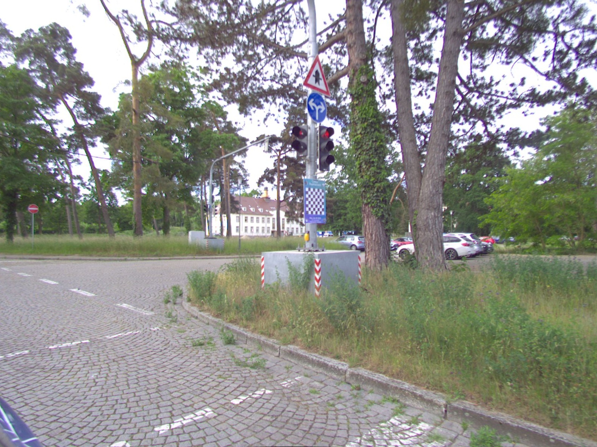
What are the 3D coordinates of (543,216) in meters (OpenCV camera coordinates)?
(19.13, -0.55, 29.25)

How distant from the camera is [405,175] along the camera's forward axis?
10.4 meters

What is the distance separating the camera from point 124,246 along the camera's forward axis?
82.6ft

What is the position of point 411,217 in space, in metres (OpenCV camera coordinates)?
(3.05, -0.15, 10.09)

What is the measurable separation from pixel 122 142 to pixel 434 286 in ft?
85.4

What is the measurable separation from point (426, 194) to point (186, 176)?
30.7m

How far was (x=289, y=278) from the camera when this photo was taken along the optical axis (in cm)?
673

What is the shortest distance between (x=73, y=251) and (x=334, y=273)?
24.6 meters

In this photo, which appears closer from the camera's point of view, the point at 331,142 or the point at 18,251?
the point at 331,142

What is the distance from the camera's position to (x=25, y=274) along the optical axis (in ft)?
46.4

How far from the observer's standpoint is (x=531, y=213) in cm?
2569

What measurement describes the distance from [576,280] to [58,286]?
1254 cm

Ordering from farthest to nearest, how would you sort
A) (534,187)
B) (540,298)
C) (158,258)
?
(534,187)
(158,258)
(540,298)

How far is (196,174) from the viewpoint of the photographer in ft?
120

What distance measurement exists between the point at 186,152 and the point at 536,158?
28.6 metres

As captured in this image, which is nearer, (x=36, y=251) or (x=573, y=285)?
(x=573, y=285)

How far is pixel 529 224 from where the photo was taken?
26393 mm

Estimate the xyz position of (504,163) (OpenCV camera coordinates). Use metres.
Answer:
(7.99, -2.26, 14.51)

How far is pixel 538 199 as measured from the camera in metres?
26.2

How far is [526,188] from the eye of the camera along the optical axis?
28.2 m

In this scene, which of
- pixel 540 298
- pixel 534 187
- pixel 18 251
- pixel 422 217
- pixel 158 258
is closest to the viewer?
pixel 540 298

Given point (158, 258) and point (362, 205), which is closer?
point (362, 205)

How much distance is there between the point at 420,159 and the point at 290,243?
19.5 m
